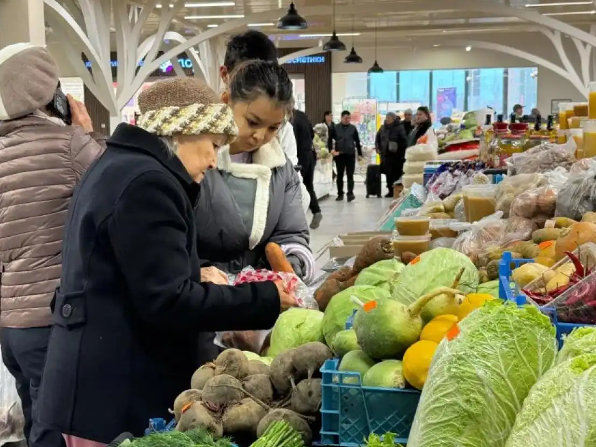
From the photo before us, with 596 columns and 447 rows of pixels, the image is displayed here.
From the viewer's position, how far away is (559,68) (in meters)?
18.5

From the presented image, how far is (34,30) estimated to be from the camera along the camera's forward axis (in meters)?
9.53

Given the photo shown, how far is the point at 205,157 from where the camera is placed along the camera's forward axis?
2052mm

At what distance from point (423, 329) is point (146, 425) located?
0.75m

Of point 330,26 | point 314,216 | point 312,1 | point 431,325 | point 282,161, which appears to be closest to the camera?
point 431,325

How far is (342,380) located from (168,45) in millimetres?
20822

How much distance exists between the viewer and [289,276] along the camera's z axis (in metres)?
2.59

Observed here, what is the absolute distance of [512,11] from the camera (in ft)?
46.0

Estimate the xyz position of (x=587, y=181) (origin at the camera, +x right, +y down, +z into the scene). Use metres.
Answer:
(1.14, -0.16, 3.25)

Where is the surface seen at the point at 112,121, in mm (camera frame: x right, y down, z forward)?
(-3060, -1690, 13523)

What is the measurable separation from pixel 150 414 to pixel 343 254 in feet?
6.93

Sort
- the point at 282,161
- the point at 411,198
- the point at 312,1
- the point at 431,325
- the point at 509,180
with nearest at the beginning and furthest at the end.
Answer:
1. the point at 431,325
2. the point at 282,161
3. the point at 509,180
4. the point at 411,198
5. the point at 312,1

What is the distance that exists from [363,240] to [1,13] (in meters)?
6.70

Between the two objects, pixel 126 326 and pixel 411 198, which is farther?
pixel 411 198

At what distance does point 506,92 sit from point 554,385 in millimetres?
25615

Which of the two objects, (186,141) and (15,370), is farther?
(15,370)

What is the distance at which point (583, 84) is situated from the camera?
19331mm

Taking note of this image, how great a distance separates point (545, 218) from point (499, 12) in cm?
1138

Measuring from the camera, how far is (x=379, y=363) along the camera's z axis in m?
1.73

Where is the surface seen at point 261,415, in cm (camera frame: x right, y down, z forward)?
(-8, 42, 178)

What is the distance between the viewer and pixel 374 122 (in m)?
24.8

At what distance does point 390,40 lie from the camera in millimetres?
23416

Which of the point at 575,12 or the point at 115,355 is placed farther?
the point at 575,12
